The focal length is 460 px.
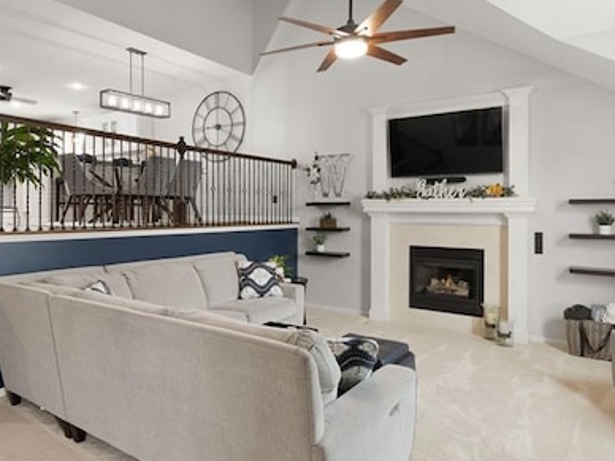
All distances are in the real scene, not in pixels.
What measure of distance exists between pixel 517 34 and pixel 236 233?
3.72 m

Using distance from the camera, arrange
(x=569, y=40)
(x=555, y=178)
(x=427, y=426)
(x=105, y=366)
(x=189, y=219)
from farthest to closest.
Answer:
(x=189, y=219) → (x=555, y=178) → (x=569, y=40) → (x=427, y=426) → (x=105, y=366)

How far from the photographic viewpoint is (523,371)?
4.39 meters

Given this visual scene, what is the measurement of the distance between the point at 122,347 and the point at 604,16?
4338 millimetres

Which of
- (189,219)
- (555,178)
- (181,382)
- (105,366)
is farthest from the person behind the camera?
(189,219)

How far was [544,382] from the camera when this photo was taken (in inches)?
162

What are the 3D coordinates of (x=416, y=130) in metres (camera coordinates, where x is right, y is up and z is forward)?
(1.35, 1.28, 5.99)

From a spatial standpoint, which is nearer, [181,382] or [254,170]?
[181,382]

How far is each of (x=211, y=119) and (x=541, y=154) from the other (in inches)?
197

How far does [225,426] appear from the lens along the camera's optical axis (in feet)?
6.30

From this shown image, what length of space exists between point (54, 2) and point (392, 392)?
16.1 ft

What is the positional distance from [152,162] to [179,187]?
0.44m

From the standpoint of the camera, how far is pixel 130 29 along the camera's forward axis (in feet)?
17.3

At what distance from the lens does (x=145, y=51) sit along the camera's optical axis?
5.98 m

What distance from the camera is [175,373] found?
2.05 m

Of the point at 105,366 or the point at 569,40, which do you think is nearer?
the point at 105,366

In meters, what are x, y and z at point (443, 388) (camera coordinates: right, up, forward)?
(1.06, -1.26, 3.88)

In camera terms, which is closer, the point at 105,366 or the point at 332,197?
the point at 105,366

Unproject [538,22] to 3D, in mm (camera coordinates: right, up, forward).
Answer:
(1887, 1730, 3966)

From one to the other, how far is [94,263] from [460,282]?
4.23 m

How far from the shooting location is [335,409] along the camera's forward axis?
6.35 feet

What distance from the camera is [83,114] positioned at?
10.2 metres

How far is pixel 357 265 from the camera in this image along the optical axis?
6.59m
